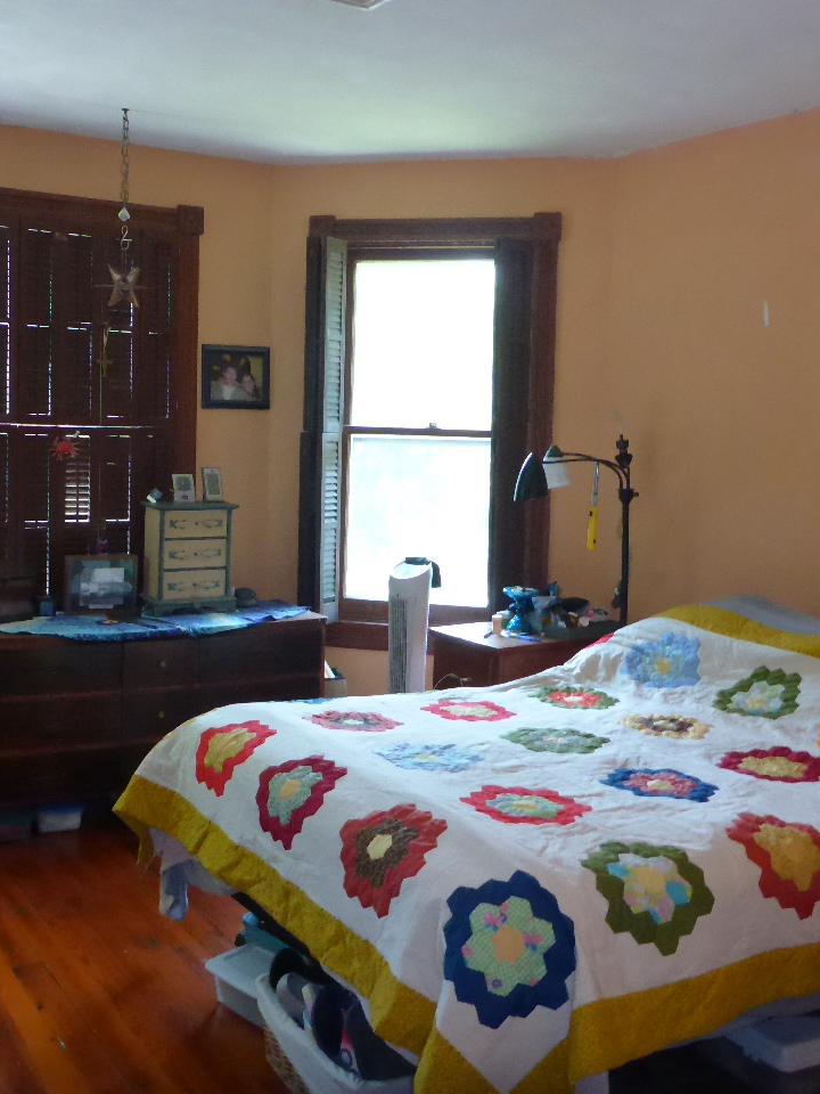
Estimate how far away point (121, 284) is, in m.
4.523
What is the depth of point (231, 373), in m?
5.252
